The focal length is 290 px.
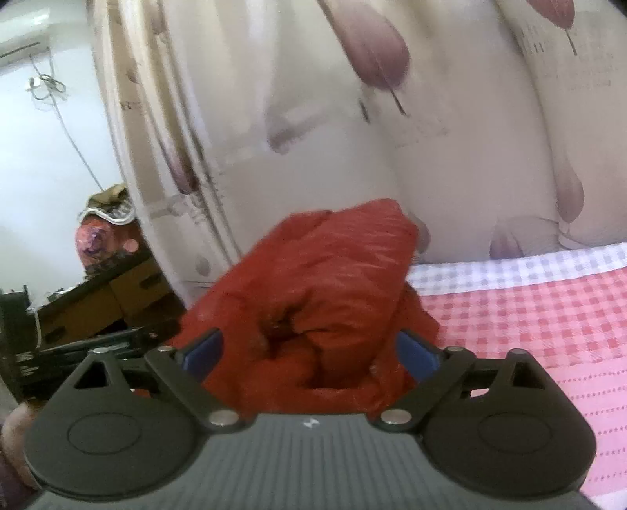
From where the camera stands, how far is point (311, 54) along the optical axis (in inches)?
16.81

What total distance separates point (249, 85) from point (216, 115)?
0.10m

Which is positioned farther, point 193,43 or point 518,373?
point 193,43

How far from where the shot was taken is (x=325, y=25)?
0.38 metres

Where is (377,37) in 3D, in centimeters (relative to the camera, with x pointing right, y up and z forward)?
(8.6, 29.6, 29.6)

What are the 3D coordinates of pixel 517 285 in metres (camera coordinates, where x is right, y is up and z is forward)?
(0.281, -0.031, 0.329)

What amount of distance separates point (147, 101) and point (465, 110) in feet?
2.68

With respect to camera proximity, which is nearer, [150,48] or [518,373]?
[518,373]

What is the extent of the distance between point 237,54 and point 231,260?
1.632ft

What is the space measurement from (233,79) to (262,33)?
11.8cm

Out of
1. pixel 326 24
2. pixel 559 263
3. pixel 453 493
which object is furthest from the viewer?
pixel 326 24

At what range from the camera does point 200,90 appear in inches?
21.06

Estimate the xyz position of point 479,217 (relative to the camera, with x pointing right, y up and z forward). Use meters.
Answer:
(0.252, 0.068, 0.389)

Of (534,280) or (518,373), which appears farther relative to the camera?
(534,280)

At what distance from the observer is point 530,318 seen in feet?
0.87

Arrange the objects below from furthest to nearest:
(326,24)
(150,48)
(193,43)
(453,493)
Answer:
(150,48)
(193,43)
(326,24)
(453,493)

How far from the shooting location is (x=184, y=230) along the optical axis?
957 mm

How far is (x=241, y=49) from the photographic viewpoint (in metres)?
0.48

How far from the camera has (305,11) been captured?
0.38 m

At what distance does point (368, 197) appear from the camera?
51.8cm

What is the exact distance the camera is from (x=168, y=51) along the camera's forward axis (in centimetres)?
54.5

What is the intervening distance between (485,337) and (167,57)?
887 mm

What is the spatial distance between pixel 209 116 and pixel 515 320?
0.66 meters
